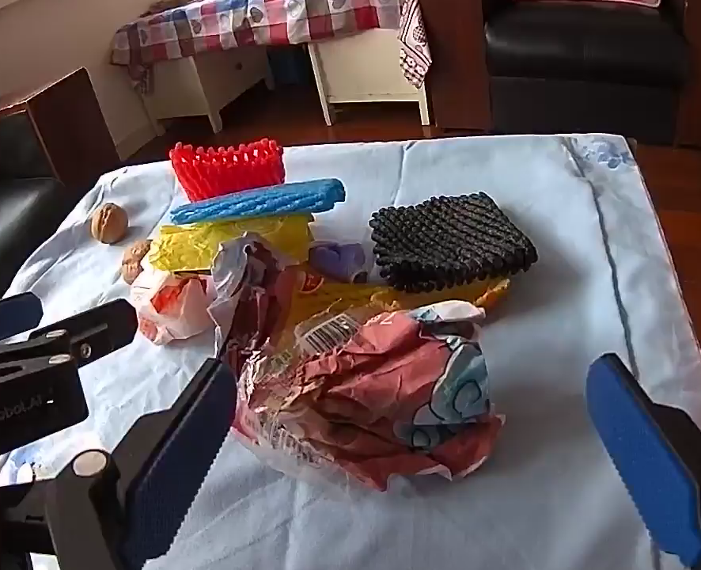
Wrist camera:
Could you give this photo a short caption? Crumpled wrappers and foam nets on a table
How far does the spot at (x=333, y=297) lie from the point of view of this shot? 24.8 cm
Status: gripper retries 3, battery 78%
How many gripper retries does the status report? 3 retries
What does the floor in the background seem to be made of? Reddish-brown wood
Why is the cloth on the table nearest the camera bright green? It isn't green; the cloth on the nearest table is light blue.
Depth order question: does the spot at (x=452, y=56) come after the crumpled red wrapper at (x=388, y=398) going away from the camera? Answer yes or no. yes
